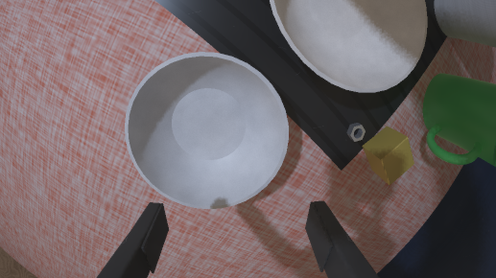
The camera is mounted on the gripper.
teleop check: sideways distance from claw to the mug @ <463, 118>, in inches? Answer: right 9
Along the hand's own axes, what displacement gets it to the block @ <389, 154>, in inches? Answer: right 6; up 0; forward 2
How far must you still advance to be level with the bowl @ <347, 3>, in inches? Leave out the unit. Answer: 4
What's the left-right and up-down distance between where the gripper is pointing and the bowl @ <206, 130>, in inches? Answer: left 1; up 1
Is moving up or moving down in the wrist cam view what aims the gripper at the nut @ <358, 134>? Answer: up
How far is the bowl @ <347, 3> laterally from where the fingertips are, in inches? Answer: right 4
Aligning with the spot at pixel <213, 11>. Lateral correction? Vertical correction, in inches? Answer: left 1; up 5
